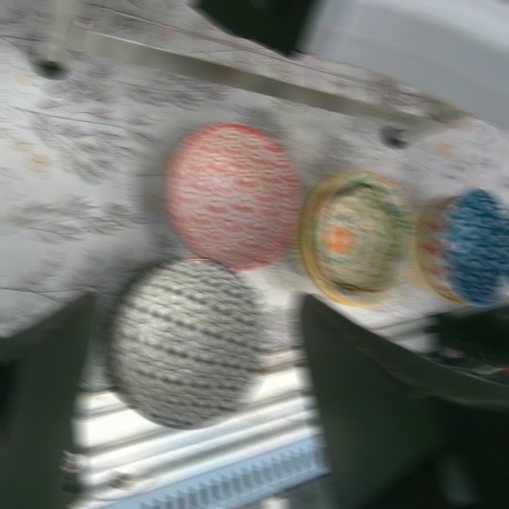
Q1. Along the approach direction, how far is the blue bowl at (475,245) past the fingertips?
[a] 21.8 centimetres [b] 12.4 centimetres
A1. [a]

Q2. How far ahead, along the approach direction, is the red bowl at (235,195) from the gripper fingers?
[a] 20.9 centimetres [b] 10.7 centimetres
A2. [a]

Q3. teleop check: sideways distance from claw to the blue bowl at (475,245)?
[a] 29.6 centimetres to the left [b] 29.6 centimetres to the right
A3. [b]

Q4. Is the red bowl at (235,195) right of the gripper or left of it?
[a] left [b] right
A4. [b]

